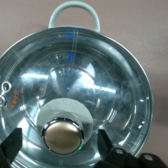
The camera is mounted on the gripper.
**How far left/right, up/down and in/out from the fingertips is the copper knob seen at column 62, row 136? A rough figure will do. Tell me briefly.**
Move the gripper 0 centimeters right, 2 centimeters up and 3 centimeters back.

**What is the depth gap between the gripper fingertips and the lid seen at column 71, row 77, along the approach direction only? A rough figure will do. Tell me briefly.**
That'd be 3 centimeters.

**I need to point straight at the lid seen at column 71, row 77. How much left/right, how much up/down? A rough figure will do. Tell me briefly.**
Adjust 1 centimeter right and 7 centimeters up.

